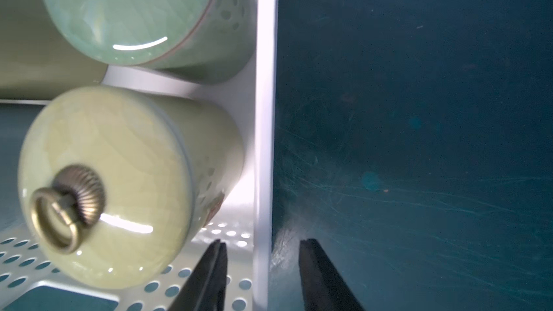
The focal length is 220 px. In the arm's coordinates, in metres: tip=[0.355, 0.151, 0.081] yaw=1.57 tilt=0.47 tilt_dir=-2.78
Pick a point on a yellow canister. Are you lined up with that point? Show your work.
Yellow canister: pixel (121, 167)
Where the gripper would land: (259, 259)
Error right in the image: about -0.046 m
Error up in the image: about 0.039 m
Image right, in the arm's axes = (cos(yaw), sin(yaw)) = (cos(1.57), sin(1.57)) = (0.001, 1.000)
Image up, in the arm's axes = (-sin(yaw), cos(yaw)) = (-1.000, 0.001)
Move = error right * image right + error up * image up = -0.046 * (0.001, 1.000) + 0.039 * (-1.000, 0.001) = (-0.039, -0.046) m
New position = tip + move = (0.355, 0.151) + (-0.039, -0.046) = (0.316, 0.105) m
Length of the move = sqrt((-0.039)^2 + (-0.046)^2) = 0.060 m
Lined up (within 0.02 m)? 0.060 >= 0.02, so no
